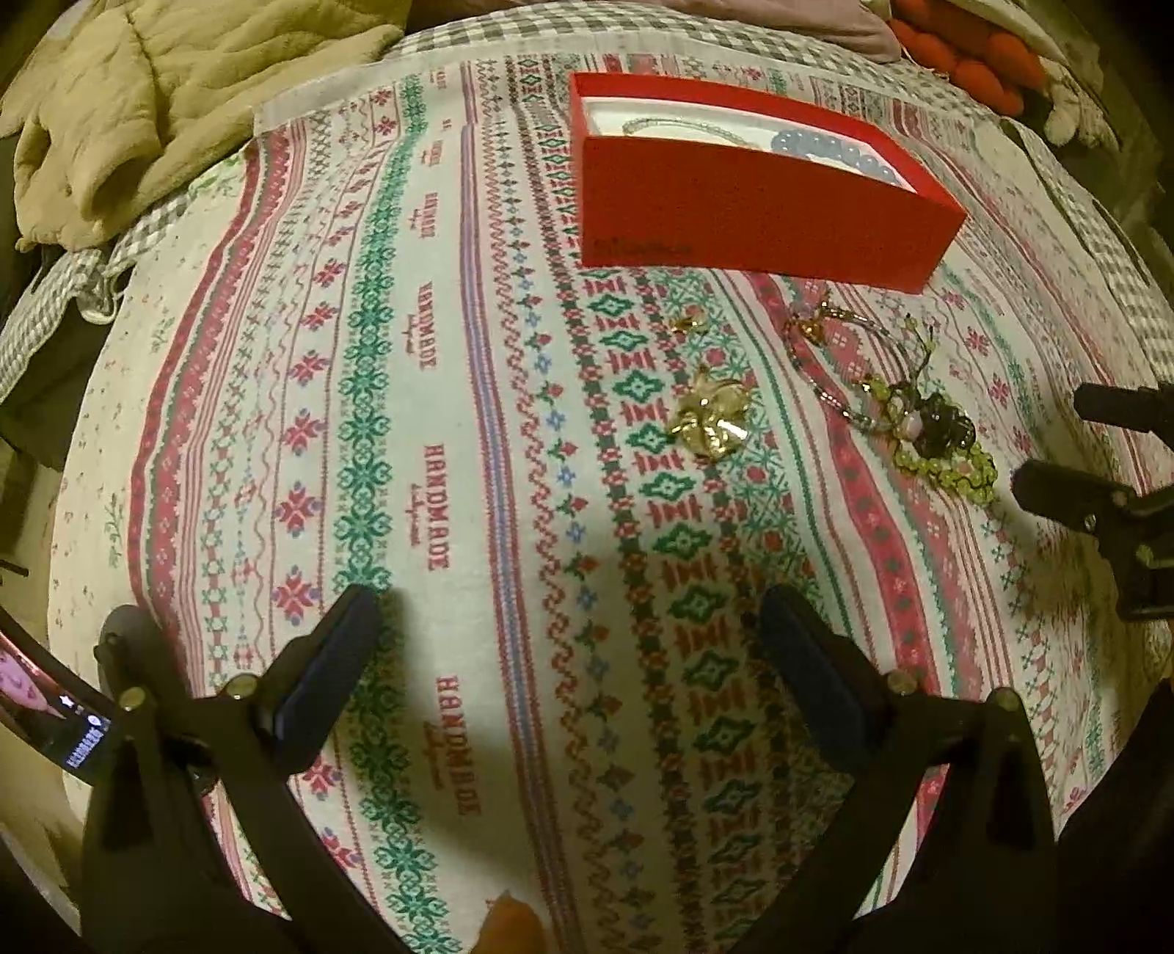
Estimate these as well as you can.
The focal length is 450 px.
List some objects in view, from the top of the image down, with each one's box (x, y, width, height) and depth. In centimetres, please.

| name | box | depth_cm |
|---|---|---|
| red box | [571, 73, 395, 220] | 14.1 |
| silver beaded bracelet | [784, 300, 148, 133] | 15.7 |
| gold brooch | [667, 366, 83, 96] | 13.9 |

